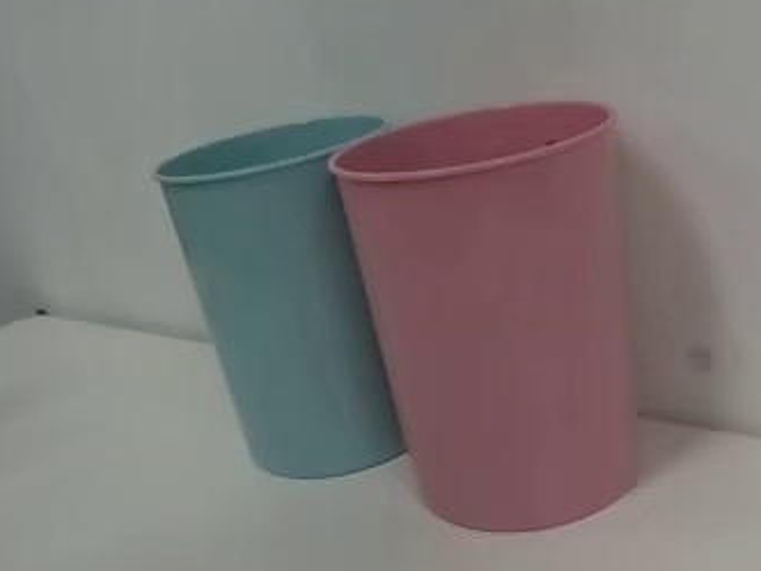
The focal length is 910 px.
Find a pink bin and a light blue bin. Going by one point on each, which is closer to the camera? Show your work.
Pink bin: pixel (505, 313), depth ≈ 47.2 cm
Light blue bin: pixel (289, 301), depth ≈ 57.3 cm
Comparison: 47.2 < 57.3
Closer: pink bin
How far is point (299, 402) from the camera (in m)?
0.613
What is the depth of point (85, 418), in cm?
78.9
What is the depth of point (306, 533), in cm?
57.8
